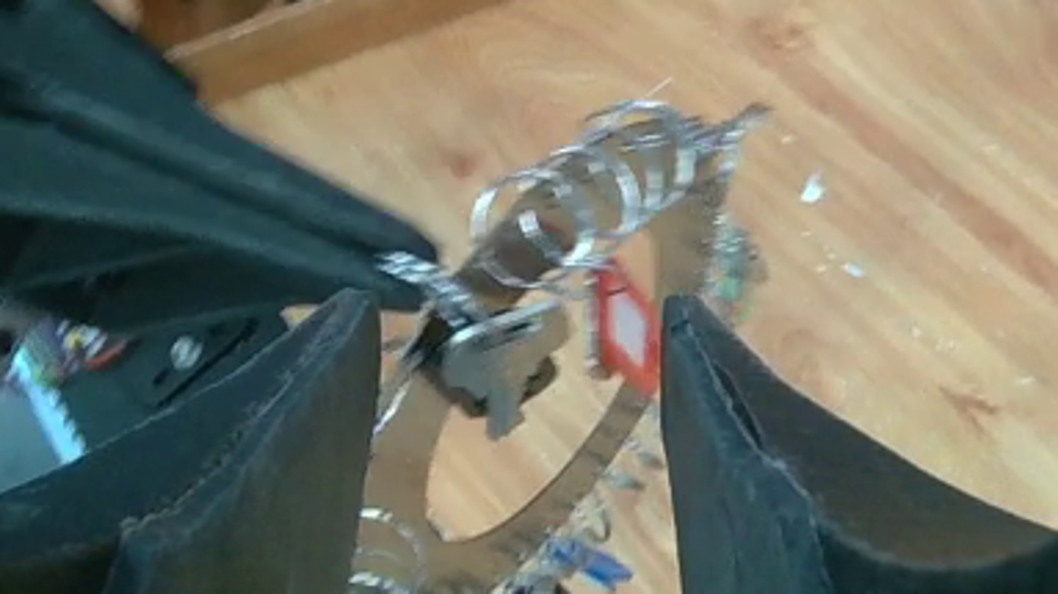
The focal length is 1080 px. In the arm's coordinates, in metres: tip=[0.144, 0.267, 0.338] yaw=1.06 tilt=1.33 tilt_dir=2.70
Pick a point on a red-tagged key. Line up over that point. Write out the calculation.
Red-tagged key: pixel (622, 310)
Going straight down, the gripper lands at: (751, 574)
Gap right in the picture ~ 0.000 m
Gap up in the picture ~ 0.027 m
Picture right, in the arm's axes = (cos(yaw), sin(yaw)) = (cos(1.06), sin(1.06)) = (0.489, 0.872)
Picture up, in the arm's axes = (-sin(yaw), cos(yaw)) = (-0.872, 0.489)
Move = gap right * picture right + gap up * picture up = 0.000 * (0.489, 0.872) + 0.027 * (-0.872, 0.489) = (-0.024, 0.013) m
Target = tip + move = (0.144, 0.267) + (-0.024, 0.013) = (0.120, 0.280) m
Length of the move = sqrt((-0.024)**2 + 0.013**2) = 0.027 m
Already lined up (within 0.02 m)? 0.027 >= 0.02, so no
